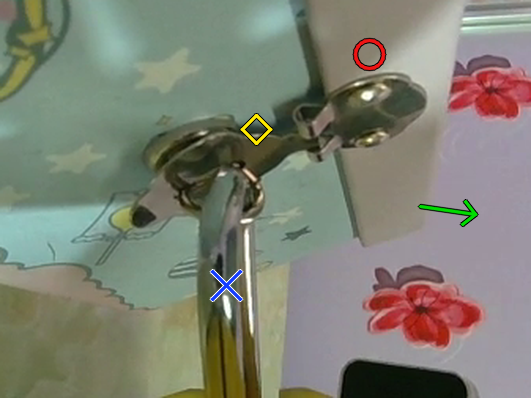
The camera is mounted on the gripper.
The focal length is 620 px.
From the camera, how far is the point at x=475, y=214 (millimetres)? Around 693 mm
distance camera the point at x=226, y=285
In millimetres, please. Around 76 mm
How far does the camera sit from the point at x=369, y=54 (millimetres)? Around 70 mm
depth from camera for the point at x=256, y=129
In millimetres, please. Around 79 mm
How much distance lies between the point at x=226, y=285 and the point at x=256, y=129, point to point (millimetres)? Around 20 mm
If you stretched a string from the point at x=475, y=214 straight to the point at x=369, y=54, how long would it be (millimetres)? Around 662 mm
